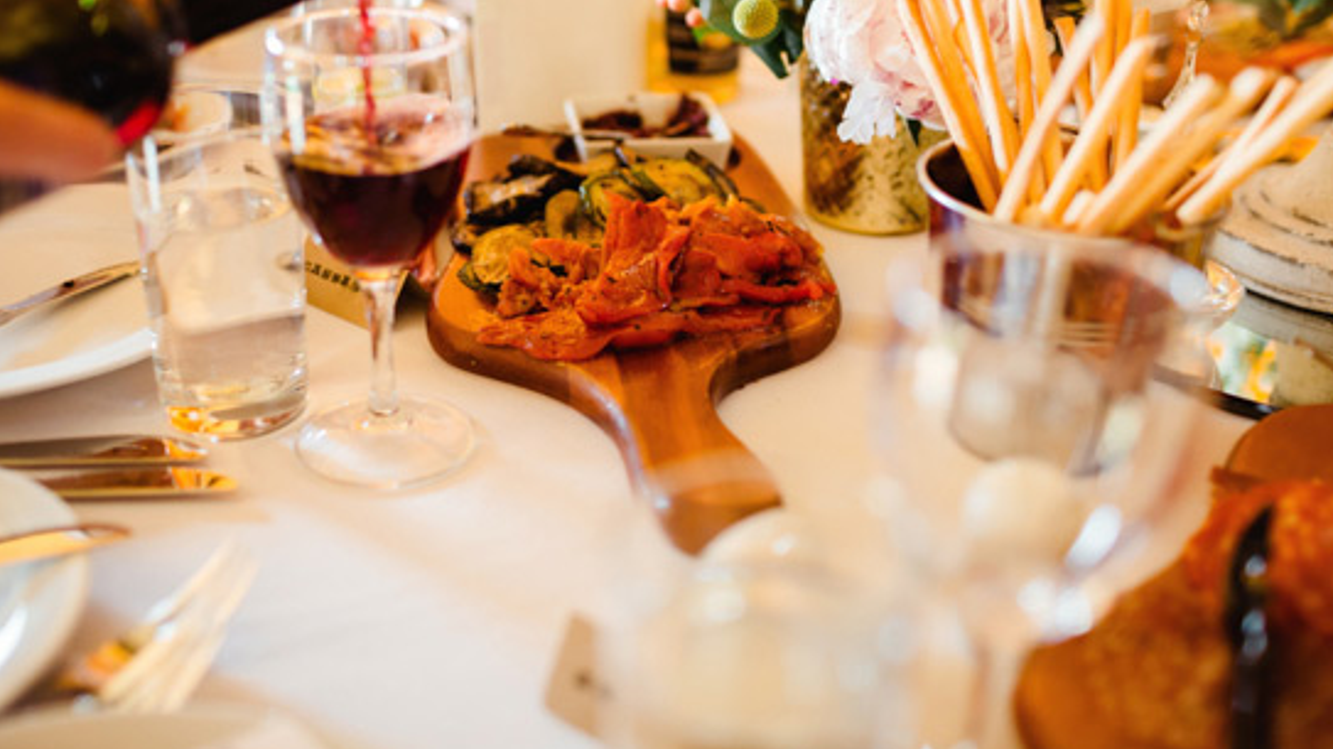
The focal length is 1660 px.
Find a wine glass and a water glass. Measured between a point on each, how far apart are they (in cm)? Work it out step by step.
Wine glass: pixel (376, 205), depth ≈ 61.7 cm
Water glass: pixel (222, 283), depth ≈ 65.8 cm
Difference in the image plane ≈ 7.4 cm
Depth difference = 65.8 − 61.7 = 4.1 cm
Total distance = √(difference in the image plane² + depth difference²) = √(7.4² + 4.1²) = 8.5 cm
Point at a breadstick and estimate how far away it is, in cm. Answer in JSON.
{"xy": [980, 50], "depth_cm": 66.1}
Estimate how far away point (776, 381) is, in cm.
71.9
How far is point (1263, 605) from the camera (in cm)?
49.7
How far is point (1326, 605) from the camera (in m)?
0.492
